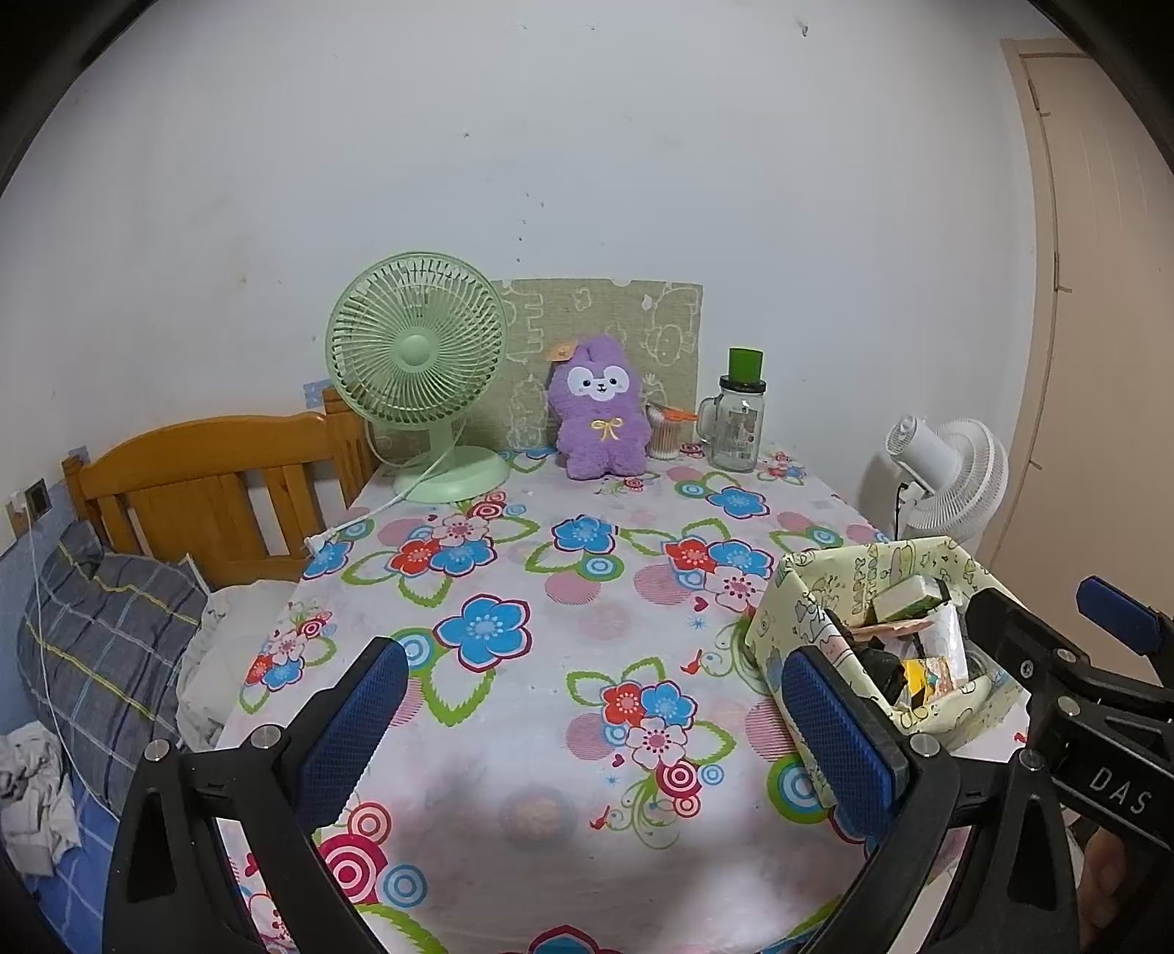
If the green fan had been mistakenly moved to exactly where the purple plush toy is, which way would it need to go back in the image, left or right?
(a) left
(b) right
(a) left

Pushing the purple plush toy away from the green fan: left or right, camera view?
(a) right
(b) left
(a) right

